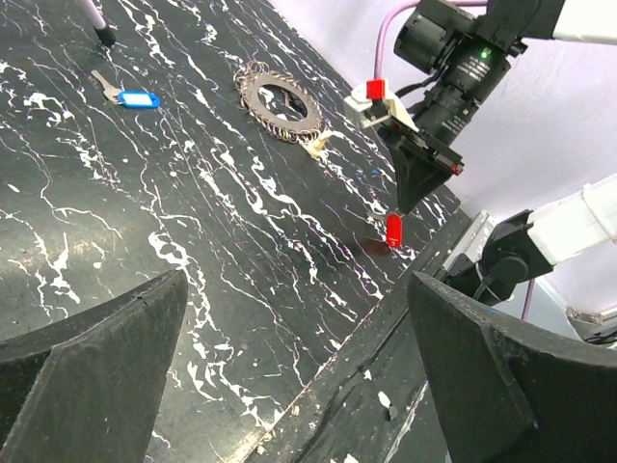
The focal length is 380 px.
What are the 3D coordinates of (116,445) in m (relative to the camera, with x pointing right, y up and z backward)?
(-0.047, -0.053, -0.094)

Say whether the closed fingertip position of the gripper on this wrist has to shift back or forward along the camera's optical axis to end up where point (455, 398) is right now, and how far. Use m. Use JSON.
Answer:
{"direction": "back", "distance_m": 0.045}

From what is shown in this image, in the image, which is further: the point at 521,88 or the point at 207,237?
the point at 521,88

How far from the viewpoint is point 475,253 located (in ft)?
2.162

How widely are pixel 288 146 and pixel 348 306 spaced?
0.251m

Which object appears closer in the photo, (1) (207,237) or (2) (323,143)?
(1) (207,237)

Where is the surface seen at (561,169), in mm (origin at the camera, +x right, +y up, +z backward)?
(457, 115, -656)

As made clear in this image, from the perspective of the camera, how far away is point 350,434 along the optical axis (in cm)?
34.9

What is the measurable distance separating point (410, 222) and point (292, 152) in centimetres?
21.9

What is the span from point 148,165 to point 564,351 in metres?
0.401

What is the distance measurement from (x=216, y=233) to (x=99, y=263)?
116 millimetres

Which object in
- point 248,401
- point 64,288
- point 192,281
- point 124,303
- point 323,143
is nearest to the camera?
point 124,303

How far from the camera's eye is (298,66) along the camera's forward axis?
71.4cm

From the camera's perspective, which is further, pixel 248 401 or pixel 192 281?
pixel 192 281

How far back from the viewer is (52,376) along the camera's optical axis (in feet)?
0.229

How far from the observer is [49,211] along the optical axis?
1.041ft

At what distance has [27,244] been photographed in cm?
29.4

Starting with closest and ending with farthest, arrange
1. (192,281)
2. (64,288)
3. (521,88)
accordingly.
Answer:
(64,288) → (192,281) → (521,88)

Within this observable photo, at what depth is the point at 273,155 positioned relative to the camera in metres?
0.518

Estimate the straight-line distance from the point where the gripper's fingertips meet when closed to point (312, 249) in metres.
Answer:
0.308

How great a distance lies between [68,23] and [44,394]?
54.1 centimetres

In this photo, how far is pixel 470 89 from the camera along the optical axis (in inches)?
15.73

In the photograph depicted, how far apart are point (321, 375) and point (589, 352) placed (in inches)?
12.57

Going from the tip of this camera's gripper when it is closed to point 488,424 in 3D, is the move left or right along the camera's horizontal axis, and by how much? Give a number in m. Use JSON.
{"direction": "right", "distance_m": 0.045}

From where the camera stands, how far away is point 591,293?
69.9 cm

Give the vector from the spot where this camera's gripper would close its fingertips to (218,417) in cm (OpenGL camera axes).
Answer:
(-6.3, -12.6, -14.6)

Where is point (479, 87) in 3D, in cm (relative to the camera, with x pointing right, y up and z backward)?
(19.0, 15.7, -39.9)
